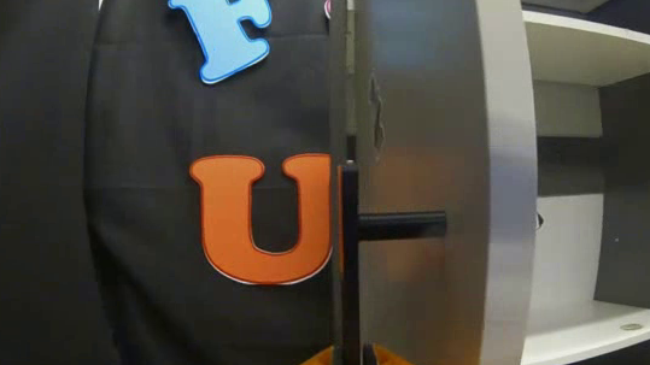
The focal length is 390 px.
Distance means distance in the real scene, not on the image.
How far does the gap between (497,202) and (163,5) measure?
0.911 m

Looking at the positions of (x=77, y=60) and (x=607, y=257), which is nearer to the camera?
(x=607, y=257)

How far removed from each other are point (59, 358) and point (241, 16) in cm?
92.2

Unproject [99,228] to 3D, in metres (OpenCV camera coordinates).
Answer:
(-0.497, 0.112, 0.741)

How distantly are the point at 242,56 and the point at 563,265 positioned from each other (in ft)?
2.511

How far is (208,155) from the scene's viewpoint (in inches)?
29.95

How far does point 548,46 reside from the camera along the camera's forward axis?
37.1 cm

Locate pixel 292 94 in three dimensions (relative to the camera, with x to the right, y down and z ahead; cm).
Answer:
(-6.9, -20.4, 76.9)

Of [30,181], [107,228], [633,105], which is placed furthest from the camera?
[107,228]

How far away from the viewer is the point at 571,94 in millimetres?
534

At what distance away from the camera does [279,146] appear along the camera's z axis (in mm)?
768

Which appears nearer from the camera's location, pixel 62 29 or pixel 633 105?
pixel 633 105

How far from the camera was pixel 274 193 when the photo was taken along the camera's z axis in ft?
2.514

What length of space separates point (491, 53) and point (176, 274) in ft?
2.588

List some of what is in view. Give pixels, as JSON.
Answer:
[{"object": "thin black bar handle", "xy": [350, 283]}]

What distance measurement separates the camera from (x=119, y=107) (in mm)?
746

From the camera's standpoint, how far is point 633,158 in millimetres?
465

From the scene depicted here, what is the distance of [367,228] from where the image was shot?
131mm
